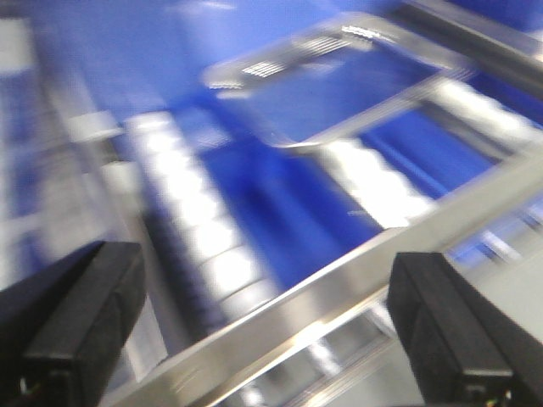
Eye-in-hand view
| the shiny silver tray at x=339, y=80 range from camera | 0.524 meters |
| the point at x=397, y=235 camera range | 0.319 meters |
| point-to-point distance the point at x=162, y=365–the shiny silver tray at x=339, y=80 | 0.395 meters |
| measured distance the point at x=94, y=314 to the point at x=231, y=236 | 0.296 meters |
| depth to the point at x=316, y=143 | 0.422 meters |
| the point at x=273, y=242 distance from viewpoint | 0.790 meters |
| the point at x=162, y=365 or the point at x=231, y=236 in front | the point at x=162, y=365 |
